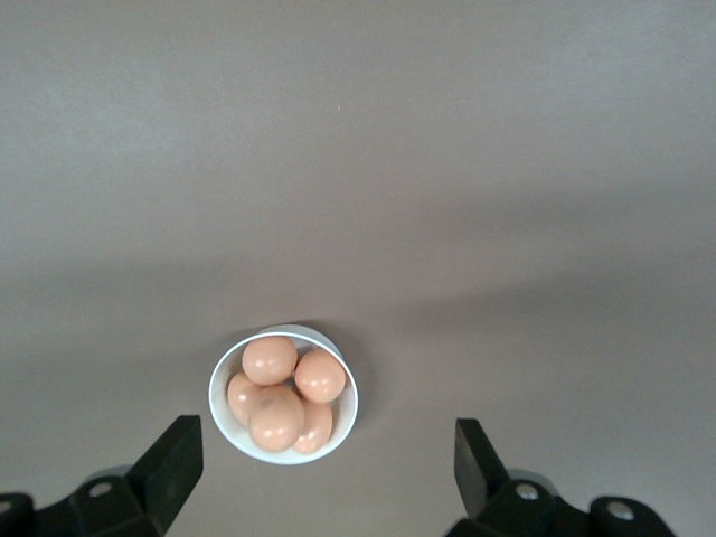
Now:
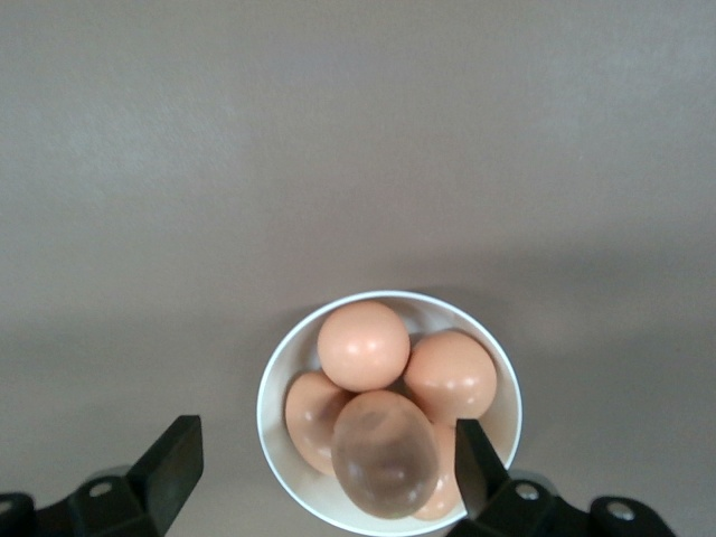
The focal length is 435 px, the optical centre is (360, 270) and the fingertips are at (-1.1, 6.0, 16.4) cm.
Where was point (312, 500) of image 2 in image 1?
[243, 442]
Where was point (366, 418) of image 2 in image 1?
[263, 402]
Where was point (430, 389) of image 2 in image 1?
[303, 385]
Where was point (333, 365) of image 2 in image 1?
[250, 372]
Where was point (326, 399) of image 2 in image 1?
[250, 388]
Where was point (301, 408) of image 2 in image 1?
[236, 393]
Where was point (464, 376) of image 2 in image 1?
[322, 378]
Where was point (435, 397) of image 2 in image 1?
[306, 389]
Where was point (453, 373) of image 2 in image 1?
[316, 376]
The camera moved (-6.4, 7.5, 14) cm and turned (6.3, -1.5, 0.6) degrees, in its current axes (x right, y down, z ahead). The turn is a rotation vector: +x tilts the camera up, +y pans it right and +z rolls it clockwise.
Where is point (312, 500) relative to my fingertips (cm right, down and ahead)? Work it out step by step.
Same point in image 1: (243, 442)
Lens distortion: small
Without the rotation = (243, 442) rotated by (-6.3, 1.5, -0.6) degrees = (252, 500)
Parallax in x = 252 − 312 = -60 px
Pixels from centre = 252 − 360 = -108 px
Depth = (focal length × move right − pixels from centre × move ahead) ÷ parallax = (435 × (-6.4) − (-108) × 14) ÷ (-60) = (-2784 − (-1512)) ÷ (-60) = -1272 ÷ (-60) = 21.2 cm
Right of the camera ≈ -2.4 cm
Down from the camera ≈ 11.4 cm
Offset = (right, down, depth) − fingertips = (-2.4, 11.4, 21.2) − (-1.1, 6.0, 16.4) = (-1.3, 5.4, 4.8) cm
Between the fingers? no
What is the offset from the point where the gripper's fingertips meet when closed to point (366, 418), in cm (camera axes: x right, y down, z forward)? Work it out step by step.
Same point in image 1: (263, 402)
Lens distortion: small
Without the rotation = (263, 402) rotated by (-6.3, 1.5, -0.6) degrees = (273, 456)
Parallax in x = 273 − 366 = -93 px
Pixels from centre = 273 − 360 = -87 px
Depth = (focal length × move right − pixels from centre × move ahead) ÷ parallax = (435 × (-6.4) − (-87) × 14) ÷ (-93) = (-2784 − (-1218)) ÷ (-93) = -1566 ÷ (-93) = 16.8 cm
Right of the camera = (x − centre x) × depth ÷ focal length = (366 − 360) × 16.8 ÷ 435 = 0.2 cm
Down from the camera = (y − centre y) × depth ÷ focal length = (418 − 270) × 16.8 ÷ 435 = 5.7 cm
Offset = (right, down, depth) − fingertips = (0.2, 5.7, 16.8) − (-1.1, 6.0, 16.4) = (1.3, -0.3, 0.4) cm
Between the fingers? yes
